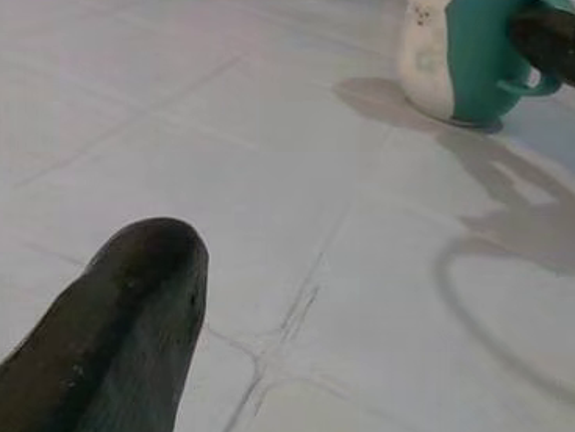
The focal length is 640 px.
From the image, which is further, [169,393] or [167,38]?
[167,38]

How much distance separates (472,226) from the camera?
0.872ft

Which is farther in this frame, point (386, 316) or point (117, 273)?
point (386, 316)

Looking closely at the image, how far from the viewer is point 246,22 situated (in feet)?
1.587

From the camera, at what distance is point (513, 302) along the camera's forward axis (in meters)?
0.221

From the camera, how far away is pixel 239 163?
0.283 m

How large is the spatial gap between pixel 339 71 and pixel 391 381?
0.278m

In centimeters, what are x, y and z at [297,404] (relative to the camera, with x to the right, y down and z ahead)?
(0.3, 5.0, 16.9)

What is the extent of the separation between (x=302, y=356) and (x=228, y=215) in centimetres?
7.8

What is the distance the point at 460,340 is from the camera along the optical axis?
0.658 feet

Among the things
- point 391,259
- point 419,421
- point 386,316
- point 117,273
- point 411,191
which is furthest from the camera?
point 411,191

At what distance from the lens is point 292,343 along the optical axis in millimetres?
189

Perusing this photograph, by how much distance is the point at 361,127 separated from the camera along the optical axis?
0.340 metres

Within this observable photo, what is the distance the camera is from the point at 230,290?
207 mm

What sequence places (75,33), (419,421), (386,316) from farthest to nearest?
(75,33)
(386,316)
(419,421)

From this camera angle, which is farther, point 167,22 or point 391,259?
point 167,22

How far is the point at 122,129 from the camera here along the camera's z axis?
0.969 ft

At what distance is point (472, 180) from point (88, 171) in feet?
0.573

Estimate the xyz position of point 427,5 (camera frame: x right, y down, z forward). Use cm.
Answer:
(7.6, -11.4, 33.8)

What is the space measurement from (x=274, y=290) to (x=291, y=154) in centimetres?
10.5

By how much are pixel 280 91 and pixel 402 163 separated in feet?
0.314

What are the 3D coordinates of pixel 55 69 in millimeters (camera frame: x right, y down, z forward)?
(-118, -75, 343)

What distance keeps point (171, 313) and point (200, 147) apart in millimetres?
210
